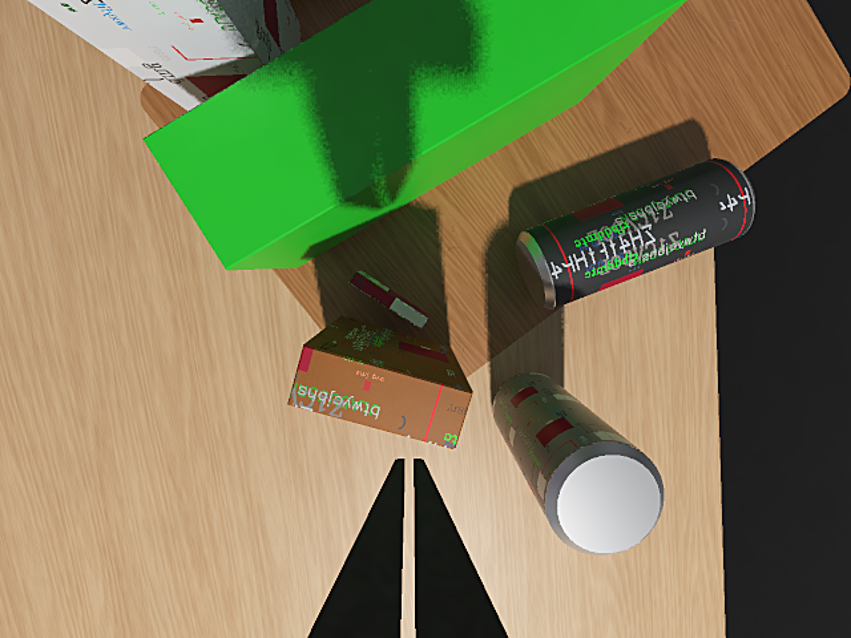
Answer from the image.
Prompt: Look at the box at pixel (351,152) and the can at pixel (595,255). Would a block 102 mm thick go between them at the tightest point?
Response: No

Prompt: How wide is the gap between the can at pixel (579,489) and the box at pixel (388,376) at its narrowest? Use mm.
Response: 40 mm

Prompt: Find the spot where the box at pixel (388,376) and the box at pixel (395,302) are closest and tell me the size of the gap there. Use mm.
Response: 10 mm

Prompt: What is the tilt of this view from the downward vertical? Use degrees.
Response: 7°

